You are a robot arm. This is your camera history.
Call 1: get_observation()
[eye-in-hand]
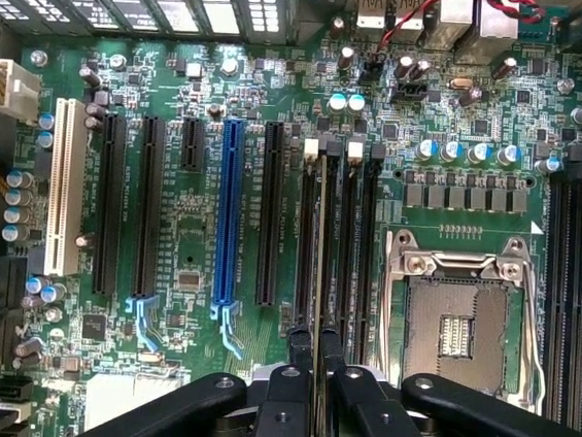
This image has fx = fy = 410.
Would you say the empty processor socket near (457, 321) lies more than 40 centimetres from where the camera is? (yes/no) no
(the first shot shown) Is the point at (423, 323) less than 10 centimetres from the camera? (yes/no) no
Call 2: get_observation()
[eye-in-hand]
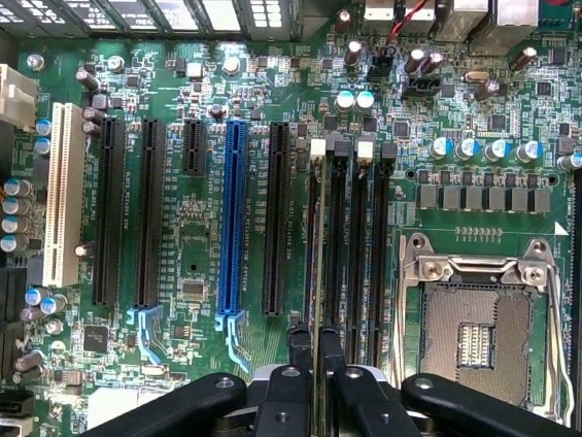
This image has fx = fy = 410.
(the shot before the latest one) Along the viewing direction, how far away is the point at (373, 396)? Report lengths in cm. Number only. 9.7
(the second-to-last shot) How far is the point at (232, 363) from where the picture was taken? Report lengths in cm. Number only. 20.2
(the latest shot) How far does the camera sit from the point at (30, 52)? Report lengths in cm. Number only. 20.2
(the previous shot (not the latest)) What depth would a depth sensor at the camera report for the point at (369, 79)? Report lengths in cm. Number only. 20.6
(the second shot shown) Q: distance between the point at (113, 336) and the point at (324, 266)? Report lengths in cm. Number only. 10.9
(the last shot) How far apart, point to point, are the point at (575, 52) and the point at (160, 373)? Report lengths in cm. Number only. 25.2
